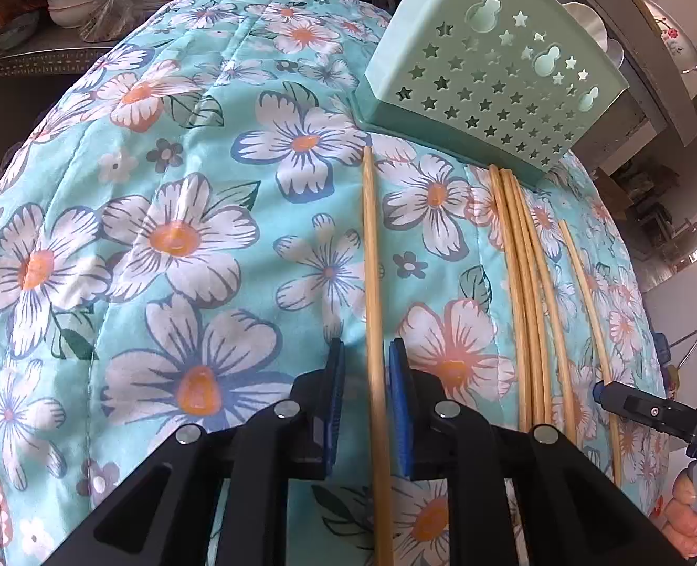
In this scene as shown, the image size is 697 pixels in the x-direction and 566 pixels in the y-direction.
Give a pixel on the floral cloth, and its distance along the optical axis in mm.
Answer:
(181,230), 111 mm

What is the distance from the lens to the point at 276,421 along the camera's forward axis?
73 millimetres

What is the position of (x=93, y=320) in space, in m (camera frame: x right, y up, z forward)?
(-0.085, -0.013, 0.081)

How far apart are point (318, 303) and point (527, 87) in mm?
195

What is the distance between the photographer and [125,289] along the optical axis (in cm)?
9.2

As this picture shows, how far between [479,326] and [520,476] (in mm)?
98

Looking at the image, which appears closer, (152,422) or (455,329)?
(152,422)

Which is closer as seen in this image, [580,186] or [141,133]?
[141,133]

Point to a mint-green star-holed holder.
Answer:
(486,78)

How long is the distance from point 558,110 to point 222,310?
25.4cm

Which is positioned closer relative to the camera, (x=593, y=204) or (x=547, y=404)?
(x=547, y=404)

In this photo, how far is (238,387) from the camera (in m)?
0.094

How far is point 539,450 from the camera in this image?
0.190 ft

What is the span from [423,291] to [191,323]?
0.330ft

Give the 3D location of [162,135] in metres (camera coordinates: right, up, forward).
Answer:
(-0.088, 0.067, 0.120)

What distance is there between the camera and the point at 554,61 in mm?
140

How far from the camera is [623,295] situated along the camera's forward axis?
23.8cm

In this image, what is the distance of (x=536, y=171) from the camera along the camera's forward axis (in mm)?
237

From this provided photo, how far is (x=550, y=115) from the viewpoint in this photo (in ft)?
0.600
